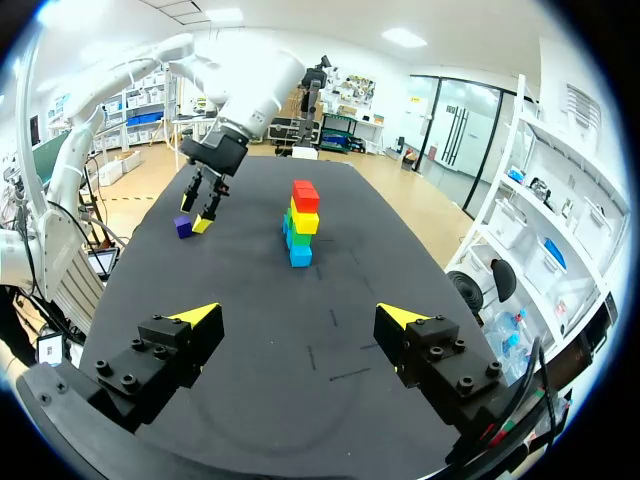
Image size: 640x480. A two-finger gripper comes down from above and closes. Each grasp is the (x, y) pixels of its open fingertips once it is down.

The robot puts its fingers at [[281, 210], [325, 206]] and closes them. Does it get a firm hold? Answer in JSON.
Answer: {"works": true}

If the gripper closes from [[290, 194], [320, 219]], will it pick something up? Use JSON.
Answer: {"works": true}

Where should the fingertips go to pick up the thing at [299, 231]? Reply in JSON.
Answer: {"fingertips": [[286, 207], [321, 208]]}

